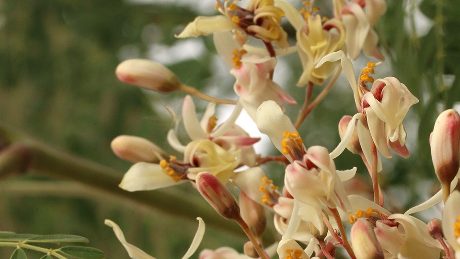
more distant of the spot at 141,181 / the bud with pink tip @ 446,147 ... spot at 141,181
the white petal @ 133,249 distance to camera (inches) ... 6.9
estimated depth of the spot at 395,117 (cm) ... 16.3
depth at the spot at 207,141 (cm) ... 18.2
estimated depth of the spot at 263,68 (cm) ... 18.4
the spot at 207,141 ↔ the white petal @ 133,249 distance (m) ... 0.022
